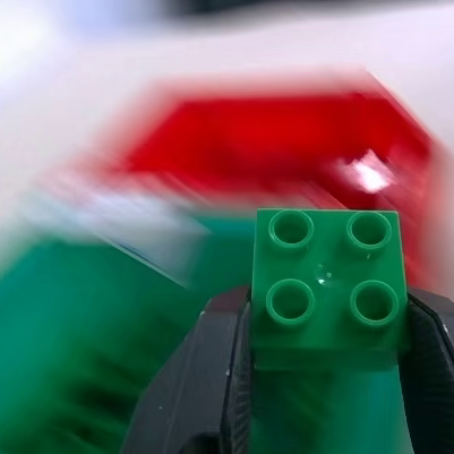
<question>how wide the green block is?
A) 3 centimeters
B) 5 centimeters</question>
<answer>A)</answer>
<question>Looking at this photo, what's the depth of the green block?
A) 9 centimeters
B) 6 centimeters</question>
<answer>A)</answer>
